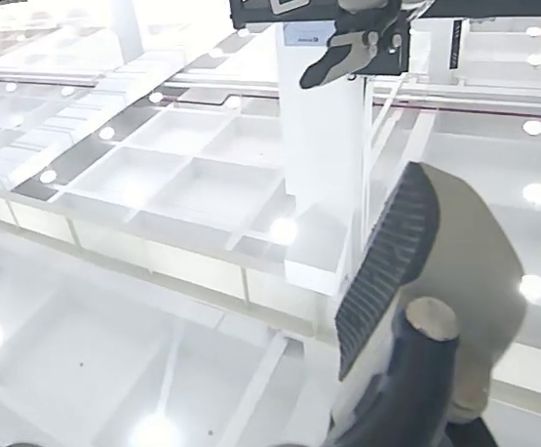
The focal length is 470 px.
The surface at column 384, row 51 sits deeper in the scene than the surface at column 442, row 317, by 23.4cm.
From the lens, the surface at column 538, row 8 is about 63.6cm away.
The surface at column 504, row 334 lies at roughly 8.7cm from the camera.
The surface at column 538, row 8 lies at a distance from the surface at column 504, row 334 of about 69.4cm.
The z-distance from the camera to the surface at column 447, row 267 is 8.9cm.
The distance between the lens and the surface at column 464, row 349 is 8.5cm.
